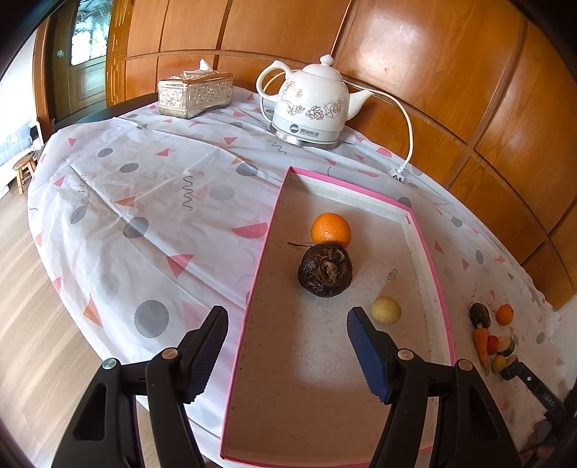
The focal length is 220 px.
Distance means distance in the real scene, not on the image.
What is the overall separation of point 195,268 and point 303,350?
110mm

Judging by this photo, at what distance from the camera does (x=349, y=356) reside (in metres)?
0.16

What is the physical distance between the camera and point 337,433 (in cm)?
11.4

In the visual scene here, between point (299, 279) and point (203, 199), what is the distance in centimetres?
14.3

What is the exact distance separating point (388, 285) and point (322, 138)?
0.31 metres

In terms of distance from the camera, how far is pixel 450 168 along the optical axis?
390mm

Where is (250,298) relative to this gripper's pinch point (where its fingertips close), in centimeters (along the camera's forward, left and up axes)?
(0.9, 2.3, 0.4)

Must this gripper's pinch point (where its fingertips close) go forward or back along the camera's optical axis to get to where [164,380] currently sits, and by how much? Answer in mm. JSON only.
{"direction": "back", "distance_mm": 76}

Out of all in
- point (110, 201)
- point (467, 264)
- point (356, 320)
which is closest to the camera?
point (356, 320)

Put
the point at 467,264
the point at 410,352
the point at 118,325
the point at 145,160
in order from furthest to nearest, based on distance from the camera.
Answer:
1. the point at 467,264
2. the point at 145,160
3. the point at 118,325
4. the point at 410,352

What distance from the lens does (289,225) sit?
232 millimetres

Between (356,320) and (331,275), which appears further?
(331,275)

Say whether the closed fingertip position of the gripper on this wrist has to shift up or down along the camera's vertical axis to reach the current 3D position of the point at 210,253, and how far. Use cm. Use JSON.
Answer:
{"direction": "up", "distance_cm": 3.2}

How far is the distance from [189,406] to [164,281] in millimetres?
100

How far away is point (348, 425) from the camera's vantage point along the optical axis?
0.12 m

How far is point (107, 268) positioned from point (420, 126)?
0.59 meters

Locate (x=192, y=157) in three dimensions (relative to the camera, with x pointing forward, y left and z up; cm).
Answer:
(28.4, 13.8, 13.7)

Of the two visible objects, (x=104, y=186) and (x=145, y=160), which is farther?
(x=145, y=160)

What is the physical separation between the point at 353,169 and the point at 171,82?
432 mm

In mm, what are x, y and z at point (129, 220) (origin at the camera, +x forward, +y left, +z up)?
(187, 163, 32)

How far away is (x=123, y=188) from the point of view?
0.21m

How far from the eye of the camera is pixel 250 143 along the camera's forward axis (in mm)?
340

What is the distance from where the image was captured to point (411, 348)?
170mm

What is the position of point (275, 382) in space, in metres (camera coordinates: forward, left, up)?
(0.132, 0.008, -0.090)

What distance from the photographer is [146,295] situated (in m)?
0.15

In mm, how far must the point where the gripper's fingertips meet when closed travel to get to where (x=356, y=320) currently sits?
48

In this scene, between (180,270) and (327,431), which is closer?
(327,431)
